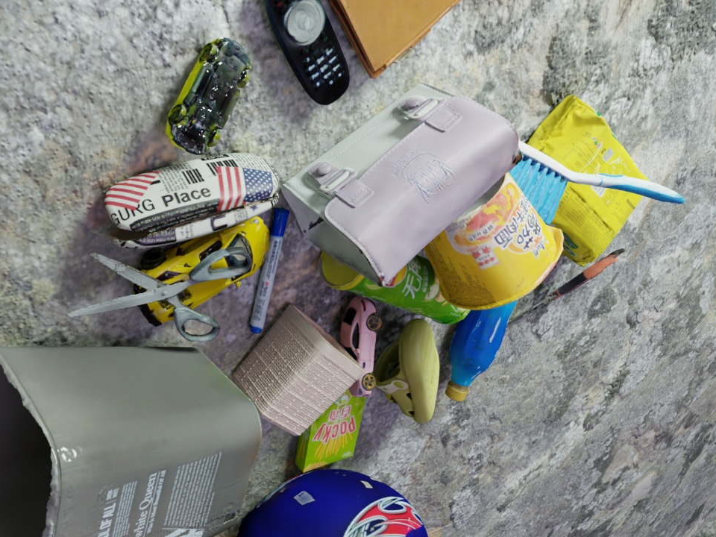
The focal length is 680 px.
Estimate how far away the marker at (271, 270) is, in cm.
73.6
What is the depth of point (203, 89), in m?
0.583
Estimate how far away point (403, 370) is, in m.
0.855
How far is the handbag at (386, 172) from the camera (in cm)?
68.3
